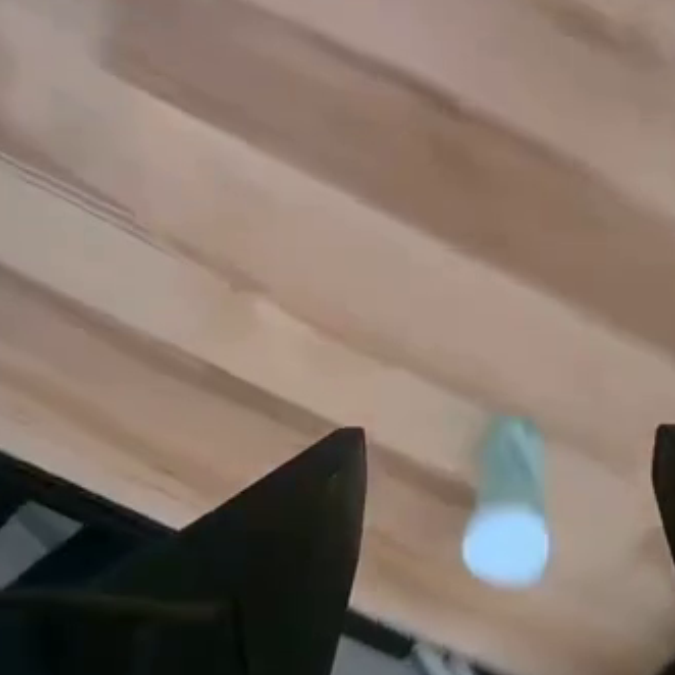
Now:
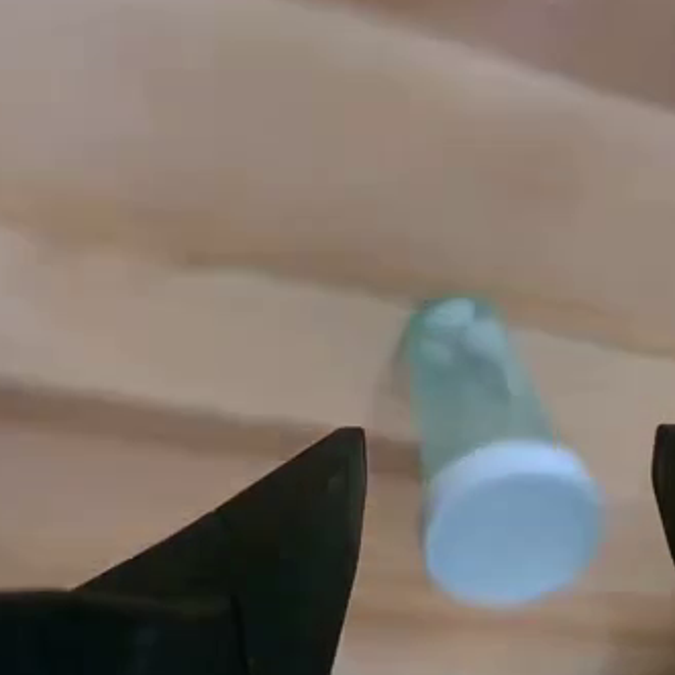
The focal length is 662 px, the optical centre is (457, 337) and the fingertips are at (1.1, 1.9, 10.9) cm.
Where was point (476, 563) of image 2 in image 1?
[493, 567]
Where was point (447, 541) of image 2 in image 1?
[477, 549]
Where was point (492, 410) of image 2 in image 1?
[521, 484]
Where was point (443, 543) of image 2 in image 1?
[474, 550]
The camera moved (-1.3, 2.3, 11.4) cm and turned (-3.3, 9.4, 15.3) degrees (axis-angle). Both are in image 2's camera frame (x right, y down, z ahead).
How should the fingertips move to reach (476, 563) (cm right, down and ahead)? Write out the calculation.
Same point in image 1: (493, 567)
Lens distortion: too large to triangulate
Depth by eye ≈ 9.8 cm
Right of the camera = (x - centre x) · depth / focal length = (476 - 457) · 9.8 / 662 = 0.3 cm
Down from the camera = (y - centre y) · depth / focal length = (563 - 337) · 9.8 / 662 = 3.3 cm
From the fingertips = (right, down, depth) - fingertips = (0.3, 3.3, 9.8) - (1.1, 1.9, 10.9) = (-0.8, 1.4, -1.1) cm
Would closing now pinch that exact spot? maybe
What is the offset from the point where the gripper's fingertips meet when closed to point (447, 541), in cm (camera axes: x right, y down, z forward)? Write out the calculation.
Same point in image 1: (477, 549)
Lens distortion: small, but the parallax is too slight for a reliable depth
Depth by eye ≈ 9.6 cm
Right of the camera = (x - centre x) · depth / focal length = (447 - 457) · 9.6 / 662 = -0.1 cm
Down from the camera = (y - centre y) · depth / focal length = (541 - 337) · 9.6 / 662 = 3.0 cm
From the fingertips = (right, down, depth) - fingertips = (-0.1, 3.0, 9.6) - (1.1, 1.9, 10.9) = (-1.2, 1.1, -1.3) cm
Would closing now pinch that exact spot? yes
